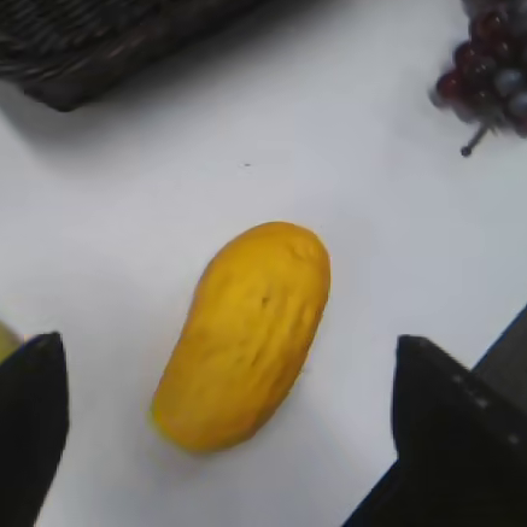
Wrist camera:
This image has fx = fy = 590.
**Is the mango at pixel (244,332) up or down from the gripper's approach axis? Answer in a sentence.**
Move down.

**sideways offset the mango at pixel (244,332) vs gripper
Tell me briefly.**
0.007 m to the right, approximately.

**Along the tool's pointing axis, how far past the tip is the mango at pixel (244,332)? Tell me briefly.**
Around 0.116 m to go.

